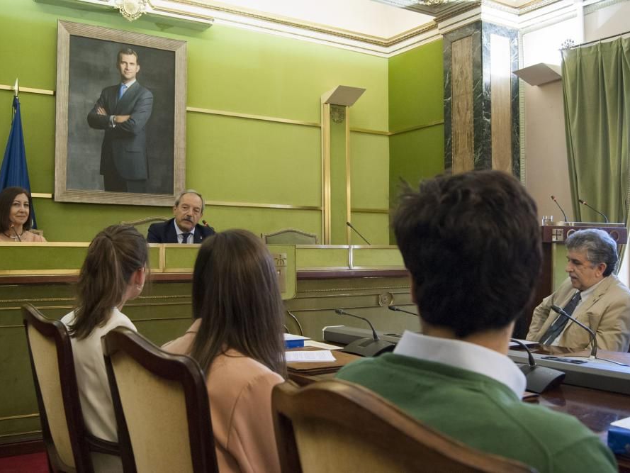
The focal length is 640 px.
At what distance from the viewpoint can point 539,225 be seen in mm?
853

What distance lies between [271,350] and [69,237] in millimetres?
5120

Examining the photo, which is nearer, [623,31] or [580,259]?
[580,259]

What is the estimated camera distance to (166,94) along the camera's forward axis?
6450 mm

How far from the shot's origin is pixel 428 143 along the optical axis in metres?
7.33

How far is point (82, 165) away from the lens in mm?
5999

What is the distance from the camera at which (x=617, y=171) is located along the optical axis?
5680mm

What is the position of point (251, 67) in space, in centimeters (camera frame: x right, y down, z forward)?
(-71, -187, 702)

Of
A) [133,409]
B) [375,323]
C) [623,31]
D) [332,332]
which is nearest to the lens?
[133,409]

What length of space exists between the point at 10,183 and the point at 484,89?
180 inches

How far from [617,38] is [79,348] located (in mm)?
5587

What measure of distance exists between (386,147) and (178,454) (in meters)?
7.15

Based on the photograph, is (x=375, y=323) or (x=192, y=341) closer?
(x=192, y=341)

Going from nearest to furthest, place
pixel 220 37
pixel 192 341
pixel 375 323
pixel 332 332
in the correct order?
pixel 192 341, pixel 332 332, pixel 375 323, pixel 220 37

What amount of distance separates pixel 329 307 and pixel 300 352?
6.89 ft

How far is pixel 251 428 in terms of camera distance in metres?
1.20

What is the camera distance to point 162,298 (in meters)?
3.66

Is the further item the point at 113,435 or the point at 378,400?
the point at 113,435

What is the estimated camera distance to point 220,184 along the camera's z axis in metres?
6.80

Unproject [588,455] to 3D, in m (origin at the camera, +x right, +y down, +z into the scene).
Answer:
(0.29, 0.23, 0.67)

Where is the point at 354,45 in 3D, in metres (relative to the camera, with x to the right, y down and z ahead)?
(0.48, -2.30, 7.68)

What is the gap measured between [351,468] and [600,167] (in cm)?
582

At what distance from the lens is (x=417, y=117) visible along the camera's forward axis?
7497 mm
